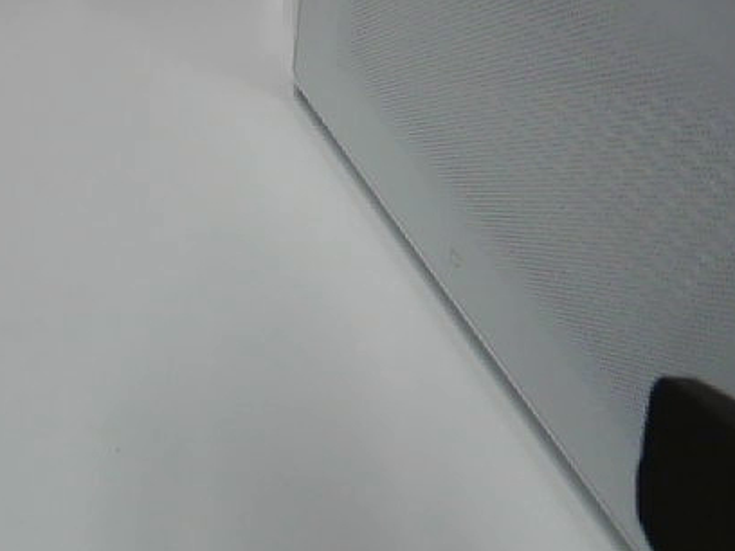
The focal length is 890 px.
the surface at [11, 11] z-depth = 21.3 inches
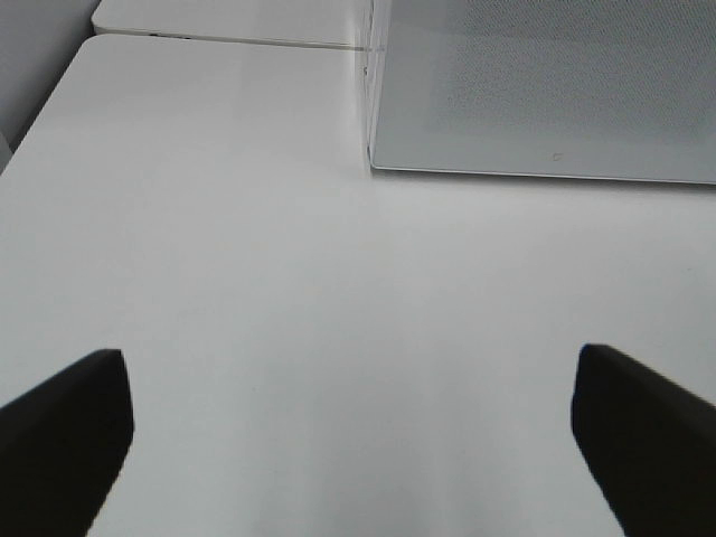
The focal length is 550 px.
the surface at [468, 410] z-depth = 15.2 inches
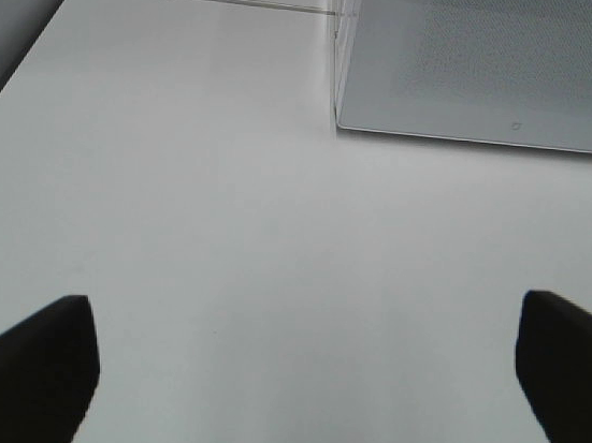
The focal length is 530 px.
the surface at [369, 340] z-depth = 15.0 inches
